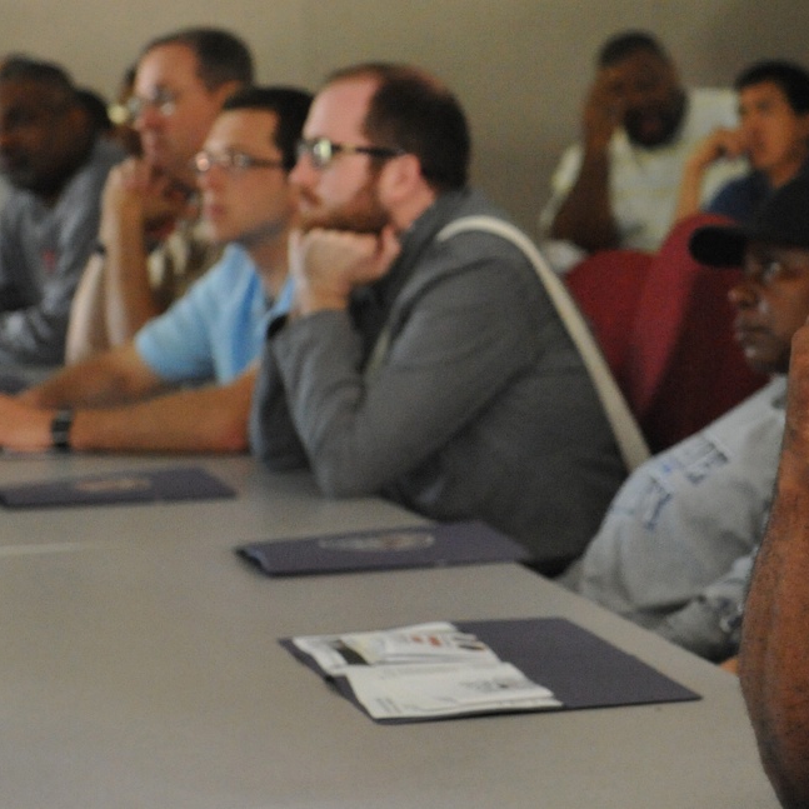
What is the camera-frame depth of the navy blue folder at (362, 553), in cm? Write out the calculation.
Opposite edges: (242, 558), (510, 540)
Physical size across the line of sight ≈ 31.0 cm
Size in the image = √((510 - 242)² + (558 - 540)²) = 269 px
Focal length ≈ 4190 px
Distance = focal length · physical size / size in the image = 4190 · 31.0 / 269 = 482.9 cm
